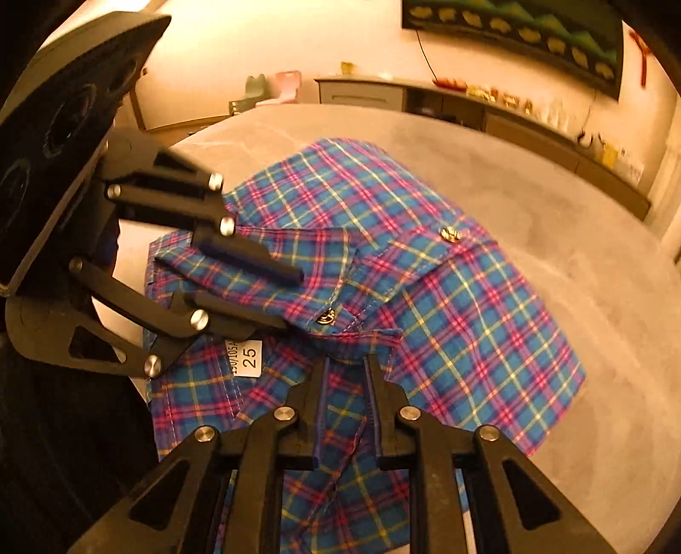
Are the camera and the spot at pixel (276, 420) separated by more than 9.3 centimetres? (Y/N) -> N
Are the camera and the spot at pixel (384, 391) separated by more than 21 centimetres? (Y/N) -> N
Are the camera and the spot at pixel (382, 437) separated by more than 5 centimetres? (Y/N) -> Y
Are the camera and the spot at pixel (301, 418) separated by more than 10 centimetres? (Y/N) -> N
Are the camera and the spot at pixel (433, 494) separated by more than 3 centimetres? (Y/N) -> Y
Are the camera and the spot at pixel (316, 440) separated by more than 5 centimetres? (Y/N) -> Y
